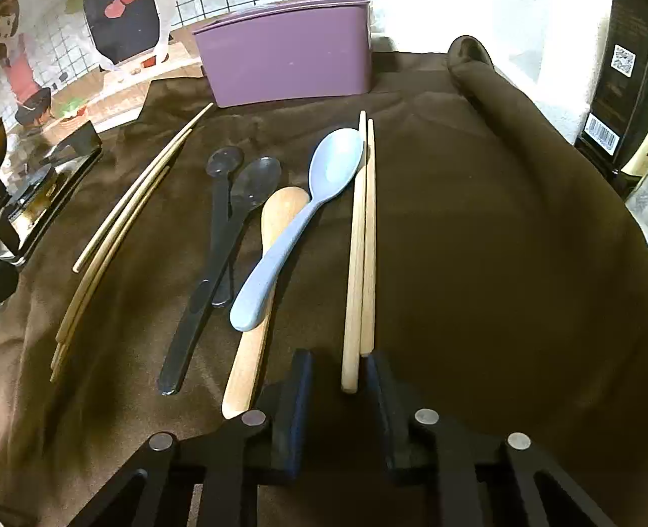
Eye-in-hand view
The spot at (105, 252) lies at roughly 7.5in from the camera.
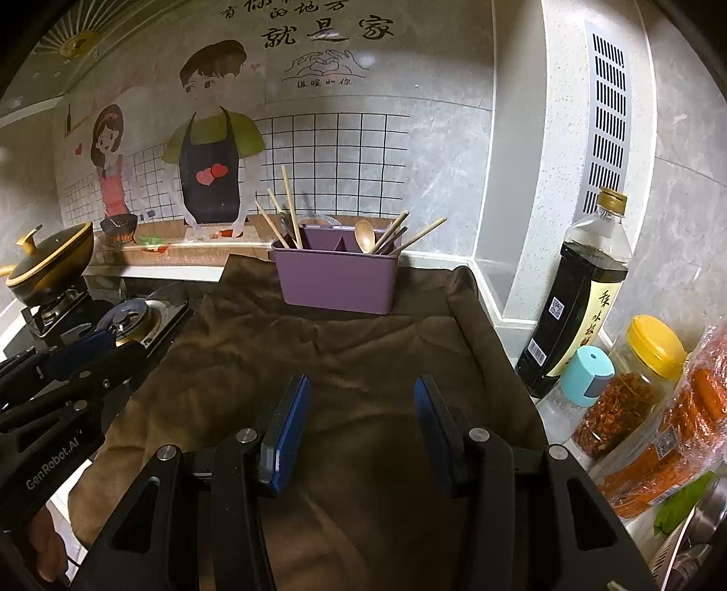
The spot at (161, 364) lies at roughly 12.3in from the camera.
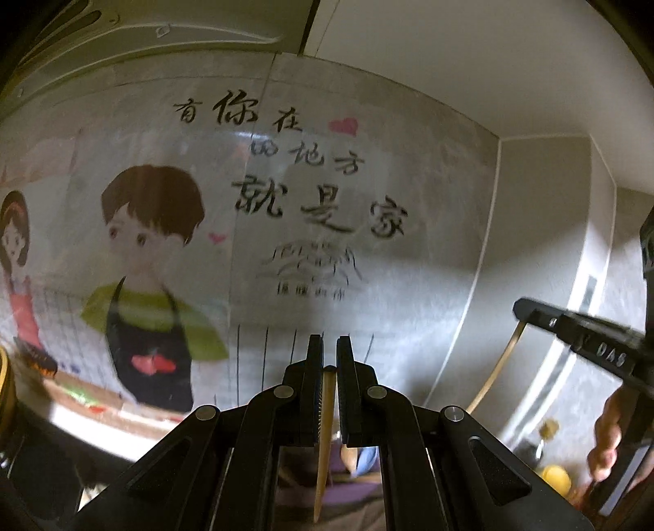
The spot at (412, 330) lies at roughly 15.8in from the camera.
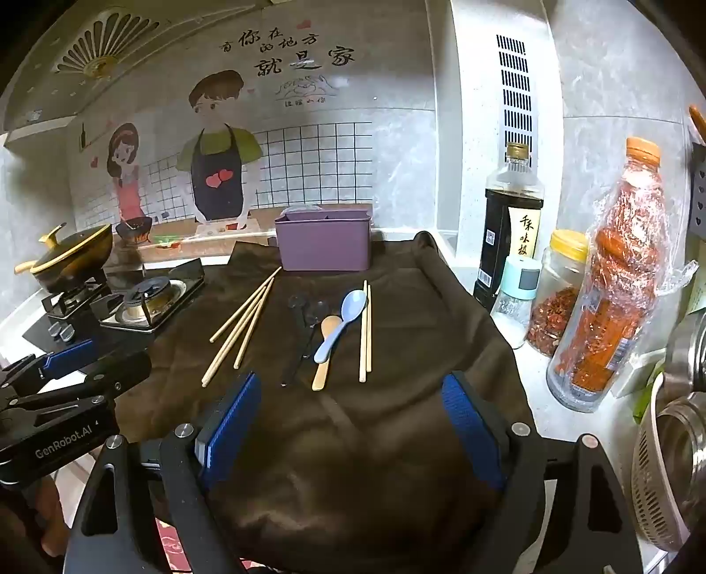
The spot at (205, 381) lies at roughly 11.0in from the camera.
